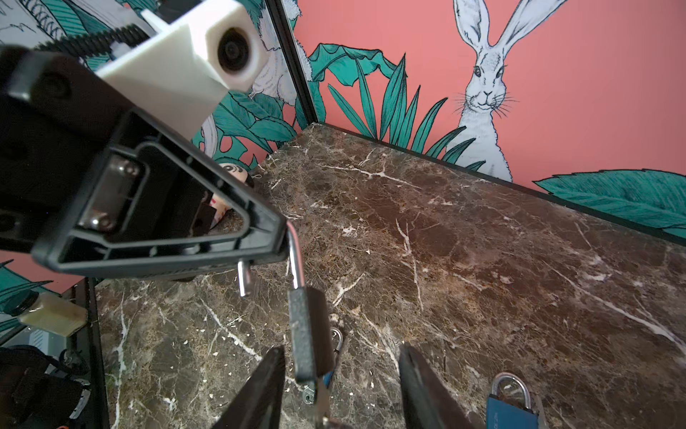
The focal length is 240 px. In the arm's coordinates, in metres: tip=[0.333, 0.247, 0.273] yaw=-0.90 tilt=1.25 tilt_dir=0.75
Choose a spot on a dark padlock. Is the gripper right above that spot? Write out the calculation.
Dark padlock: pixel (308, 310)
Spot straight below the gripper: (337, 360)
Error right in the image ≈ -0.004 m
Error up in the image ≈ 0.007 m
Image right, in the arm's axes = (cos(yaw), sin(yaw)) = (cos(-0.90), sin(-0.90)) = (0.622, -0.783)
Image up, in the arm's axes = (-sin(yaw), cos(yaw)) = (0.783, 0.622)
Move = error right · image right + error up · image up = -0.004 · (0.622, -0.783) + 0.007 · (0.783, 0.622) = (0.003, 0.007) m
Goal = tip + move = (0.333, 0.247) + (0.003, 0.007) = (0.336, 0.254) m
Length of the move = √(0.003² + 0.007²) = 0.008 m
Lined up (within 0.02 m)? 0.008 < 0.02, so yes
